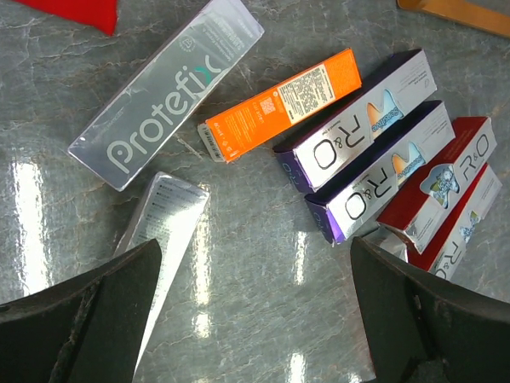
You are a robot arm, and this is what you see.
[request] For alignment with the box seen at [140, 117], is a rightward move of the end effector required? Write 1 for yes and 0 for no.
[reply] 0
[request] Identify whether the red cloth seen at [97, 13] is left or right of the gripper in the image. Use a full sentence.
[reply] The red cloth seen at [97, 13] lies to the gripper's left.
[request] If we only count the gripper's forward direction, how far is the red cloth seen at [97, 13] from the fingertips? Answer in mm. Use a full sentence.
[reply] To be level with the red cloth seen at [97, 13], the gripper must still advance 174 mm.
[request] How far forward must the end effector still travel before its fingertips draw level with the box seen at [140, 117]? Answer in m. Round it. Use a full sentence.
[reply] Along the tool axis, the box seen at [140, 117] sits beyond the tool tip by 0.12 m.
